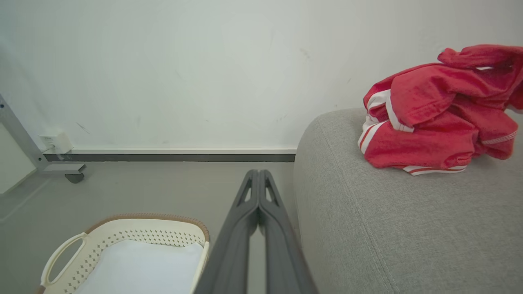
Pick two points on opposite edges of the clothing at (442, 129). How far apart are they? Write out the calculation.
Physical size ≈ 13.9 cm
Edges: (437, 62), (446, 171)
Size in the image = √((446 − 437)² + (171 − 62)²) = 109 px
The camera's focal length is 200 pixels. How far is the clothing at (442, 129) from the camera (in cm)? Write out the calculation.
Depth = focal length × physical size ÷ size in the image = 200 × 13.9 ÷ 109 = 25.5 cm
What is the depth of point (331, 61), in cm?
63.2
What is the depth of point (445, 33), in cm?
55.7
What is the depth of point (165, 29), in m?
0.601
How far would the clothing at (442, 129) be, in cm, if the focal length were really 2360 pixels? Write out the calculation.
Depth = focal length × physical size ÷ size in the image = 2360 × 13.9 ÷ 109 = 301.0 cm
